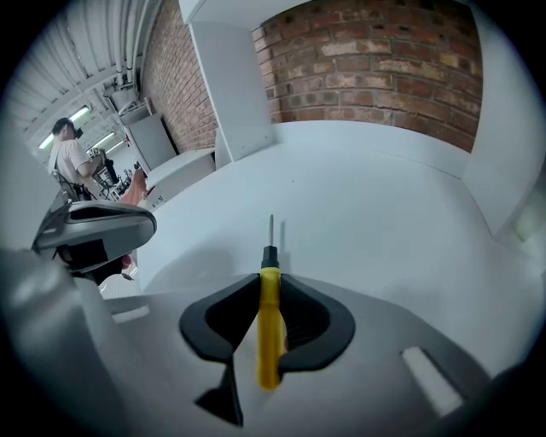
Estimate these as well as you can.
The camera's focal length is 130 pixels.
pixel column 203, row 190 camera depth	32 cm.
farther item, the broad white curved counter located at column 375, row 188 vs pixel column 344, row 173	Pixel column 344, row 173.
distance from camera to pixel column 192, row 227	22 cm.
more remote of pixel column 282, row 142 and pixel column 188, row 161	Pixel column 188, row 161.
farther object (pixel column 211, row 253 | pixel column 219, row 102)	Pixel column 219, row 102.
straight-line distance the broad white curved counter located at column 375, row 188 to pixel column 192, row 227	34 cm.
